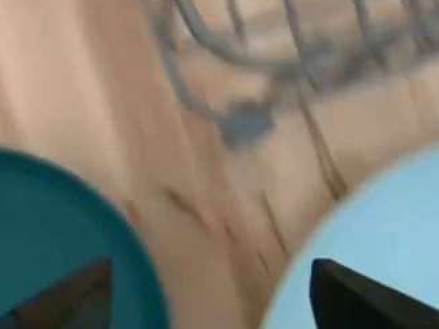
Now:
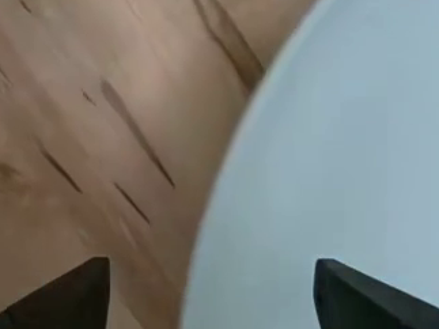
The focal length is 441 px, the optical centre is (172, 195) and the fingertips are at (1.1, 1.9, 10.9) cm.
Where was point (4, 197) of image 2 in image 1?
[200, 239]
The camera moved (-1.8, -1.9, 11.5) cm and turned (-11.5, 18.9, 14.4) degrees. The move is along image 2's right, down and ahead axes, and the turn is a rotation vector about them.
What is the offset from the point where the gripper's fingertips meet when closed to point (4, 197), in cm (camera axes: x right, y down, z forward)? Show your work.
Match in image 1: (200, 239)
Lens distortion: small
Corrected for the turn = (200, 239) rotated by (11.5, -18.9, -14.4) degrees = (52, 161)
Parallax in x = 52 − 4 = 48 px
Pixels from centre = 52 − 172 = -120 px
Depth = (focal length × move right − pixels from centre × move ahead) ÷ parallax = (441 × (-1.8) − (-120) × 11.5) ÷ 48 = (-793.8 − (-1380)) ÷ 48 = 586.2 ÷ 48 = 12.2 cm
Right of the camera = (x − centre x) × depth ÷ focal length = (4 − 172) × 12.2 ÷ 441 = -4.6 cm
Down from the camera = (y − centre y) × depth ÷ focal length = (197 − 195) × 12.2 ÷ 441 = 0.1 cm
From the fingertips = (right, down, depth) − fingertips = (-4.6, 0.1, 12.2) − (1.1, 1.9, 10.9) = (-5.7, -1.8, 1.3) cm
Between the fingers? no
